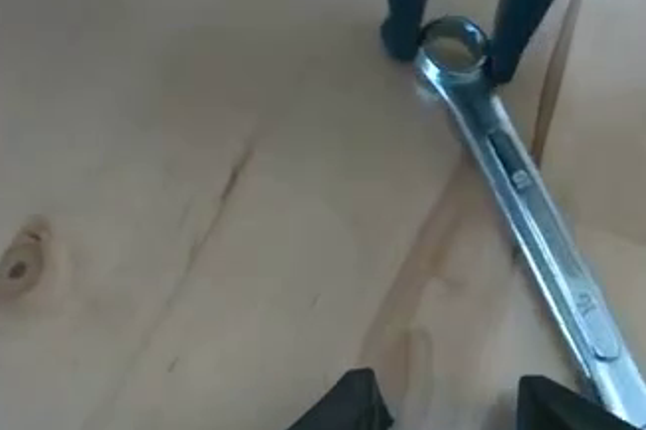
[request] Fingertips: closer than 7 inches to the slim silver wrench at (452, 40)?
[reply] Yep
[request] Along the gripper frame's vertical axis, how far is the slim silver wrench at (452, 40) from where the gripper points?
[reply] Up 2.3 inches
